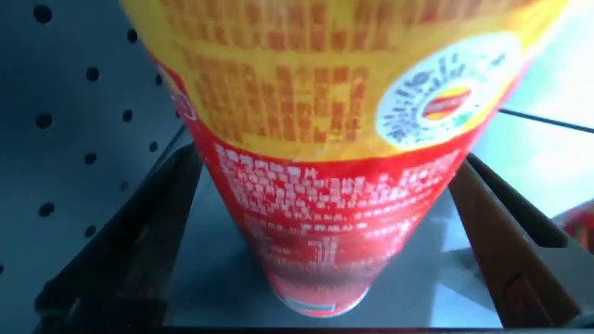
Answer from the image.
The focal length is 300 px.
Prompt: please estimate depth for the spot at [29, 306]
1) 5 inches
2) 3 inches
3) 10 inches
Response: 1

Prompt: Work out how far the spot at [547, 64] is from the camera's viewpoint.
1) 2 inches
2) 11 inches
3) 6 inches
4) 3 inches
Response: 2

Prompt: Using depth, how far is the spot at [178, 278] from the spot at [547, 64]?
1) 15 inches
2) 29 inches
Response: 1

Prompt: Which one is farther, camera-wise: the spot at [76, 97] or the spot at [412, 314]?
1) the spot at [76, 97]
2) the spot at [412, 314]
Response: 2

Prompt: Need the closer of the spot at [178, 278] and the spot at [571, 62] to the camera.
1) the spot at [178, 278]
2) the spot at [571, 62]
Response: 1

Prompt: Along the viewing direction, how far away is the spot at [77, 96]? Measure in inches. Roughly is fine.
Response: 5 inches.

